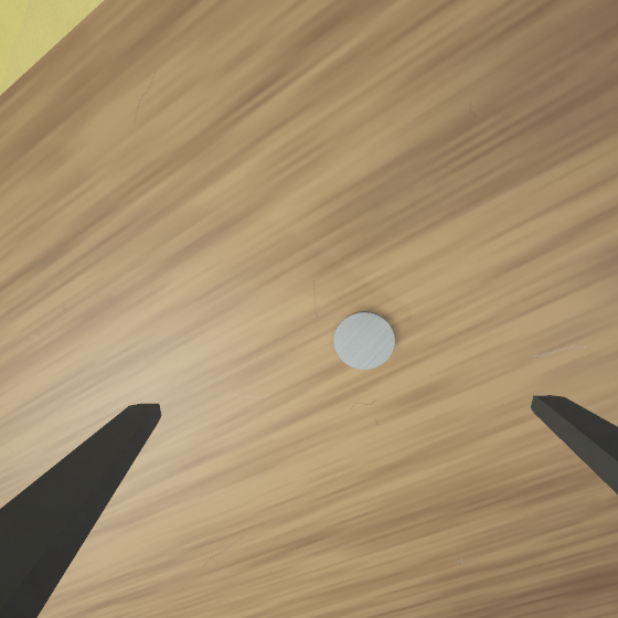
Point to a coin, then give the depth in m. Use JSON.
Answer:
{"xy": [364, 340], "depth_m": 0.123}

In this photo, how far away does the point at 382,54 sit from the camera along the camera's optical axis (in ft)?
0.33

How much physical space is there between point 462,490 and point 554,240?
10.3 cm

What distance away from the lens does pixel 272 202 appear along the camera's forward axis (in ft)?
0.38

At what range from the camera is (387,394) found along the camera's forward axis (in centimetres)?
13.0

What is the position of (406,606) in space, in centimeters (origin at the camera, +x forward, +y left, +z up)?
(15.5, -4.6, -14.0)

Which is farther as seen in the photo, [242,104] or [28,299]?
[28,299]

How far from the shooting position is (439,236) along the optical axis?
11.3 centimetres

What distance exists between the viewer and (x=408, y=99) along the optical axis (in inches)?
4.10

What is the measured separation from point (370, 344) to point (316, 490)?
0.07 m

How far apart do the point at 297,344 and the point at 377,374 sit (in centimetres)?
3.3

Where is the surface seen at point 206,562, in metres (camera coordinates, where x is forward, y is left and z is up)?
(0.163, 0.050, -0.125)

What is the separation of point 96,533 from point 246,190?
0.605 ft

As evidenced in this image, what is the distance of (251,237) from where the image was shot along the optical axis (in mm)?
121

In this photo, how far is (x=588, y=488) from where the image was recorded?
0.13 m

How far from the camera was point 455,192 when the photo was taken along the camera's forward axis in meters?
0.11

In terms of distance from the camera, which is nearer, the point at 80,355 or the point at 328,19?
the point at 328,19
